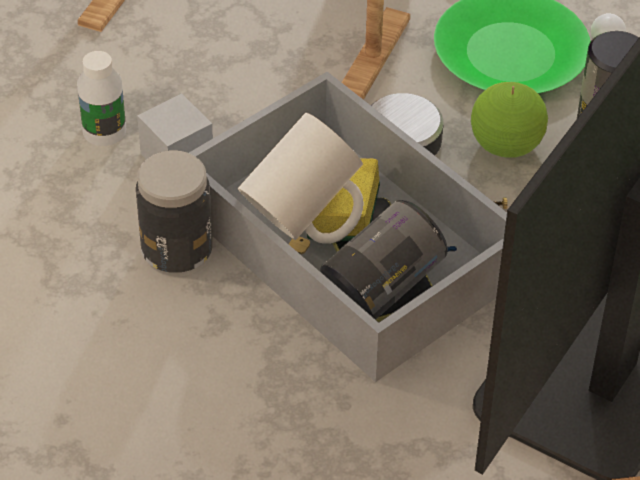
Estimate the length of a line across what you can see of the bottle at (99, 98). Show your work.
Real size ≈ 4.5 cm
Edge pixels: (79, 100), (122, 96)
Apparent size = sqrt((122 - 79)^2 + (100 - 96)^2) = 43 px
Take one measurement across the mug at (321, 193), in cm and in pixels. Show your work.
Real size ≈ 11.3 cm
Edge pixels: (272, 150), (355, 224)
Apparent size = sqrt((355 - 272)^2 + (224 - 150)^2) = 111 px
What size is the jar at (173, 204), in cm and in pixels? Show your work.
Real size ≈ 12.4 cm
Edge pixels: (171, 151), (176, 272)
Apparent size = sqrt((176 - 171)^2 + (272 - 151)^2) = 121 px
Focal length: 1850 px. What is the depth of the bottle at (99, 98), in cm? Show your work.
Distance from the camera = focal length * real size / apparent size = 1850 * 4.5 / 43 = 193.6 cm
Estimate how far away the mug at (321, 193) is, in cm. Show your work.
Distance from the camera = focal length * real size / apparent size = 1850 * 11.3 / 111 = 188.3 cm
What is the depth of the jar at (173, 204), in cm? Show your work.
Distance from the camera = focal length * real size / apparent size = 1850 * 12.4 / 121 = 189.6 cm
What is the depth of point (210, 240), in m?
1.864
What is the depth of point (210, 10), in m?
2.137
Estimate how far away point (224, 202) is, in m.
1.839
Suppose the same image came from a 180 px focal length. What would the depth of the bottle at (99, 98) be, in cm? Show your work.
Distance from the camera = focal length * real size / apparent size = 180 * 4.5 / 43 = 18.8 cm
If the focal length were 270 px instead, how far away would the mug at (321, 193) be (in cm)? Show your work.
Distance from the camera = focal length * real size / apparent size = 270 * 11.3 / 111 = 27.5 cm
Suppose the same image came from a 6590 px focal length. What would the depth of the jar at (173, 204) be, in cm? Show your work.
Distance from the camera = focal length * real size / apparent size = 6590 * 12.4 / 121 = 675.3 cm
